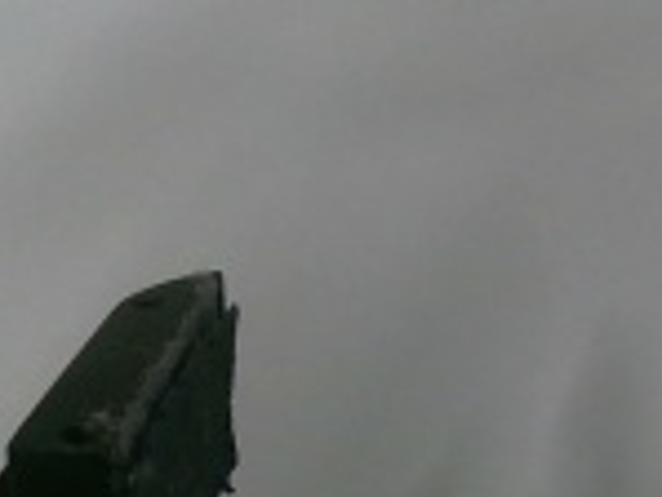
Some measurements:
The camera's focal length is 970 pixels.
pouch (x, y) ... Not in view
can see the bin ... NO
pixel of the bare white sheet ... (135, 19)
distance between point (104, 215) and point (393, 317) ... 59 mm
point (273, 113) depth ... 201 mm
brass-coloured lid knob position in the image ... Not in the image
